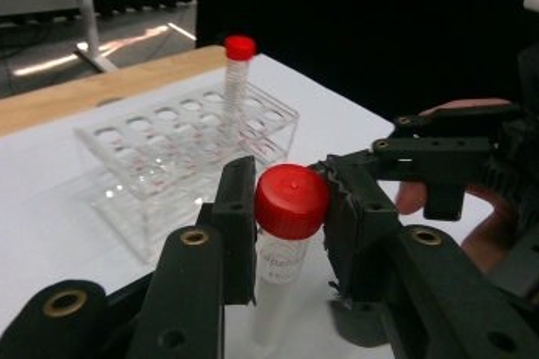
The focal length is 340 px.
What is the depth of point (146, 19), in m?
2.12
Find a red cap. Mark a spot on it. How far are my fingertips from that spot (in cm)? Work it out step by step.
Where the fingertips would meet: at (287, 196), depth ~ 11.4 cm
Red cap: at (291, 197), depth ~ 8.3 cm
Ahead = object depth - fingertip depth = 8.3 - 11.4 = -3.1 cm
Right of the fingertips ~ -0.1 cm
Down from the fingertips ~ -0.2 cm
Total distance = sqrt(ahead**2 + right**2 + down**2) = sqrt((-3.1)**2 + (-0.1)**2 + (-0.2)**2) = 3.1 cm
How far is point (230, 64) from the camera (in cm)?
24.7
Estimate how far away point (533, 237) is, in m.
0.11
